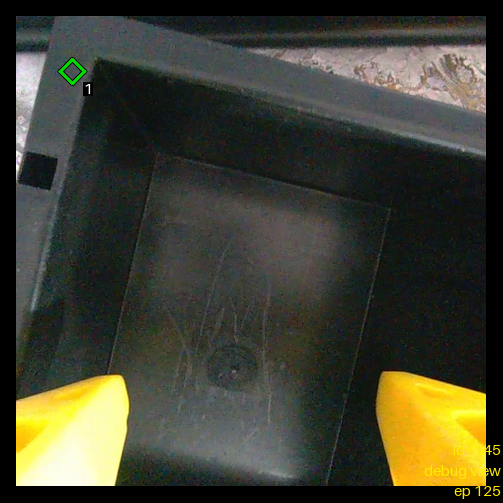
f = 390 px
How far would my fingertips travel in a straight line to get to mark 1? Approx. 3.2 in
